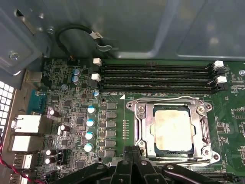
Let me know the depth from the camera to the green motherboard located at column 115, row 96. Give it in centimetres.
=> about 18.5cm
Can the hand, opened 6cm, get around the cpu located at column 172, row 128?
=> yes
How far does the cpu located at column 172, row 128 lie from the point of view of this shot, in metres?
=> about 0.166m
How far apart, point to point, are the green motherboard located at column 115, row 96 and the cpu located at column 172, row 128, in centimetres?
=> about 7.5cm
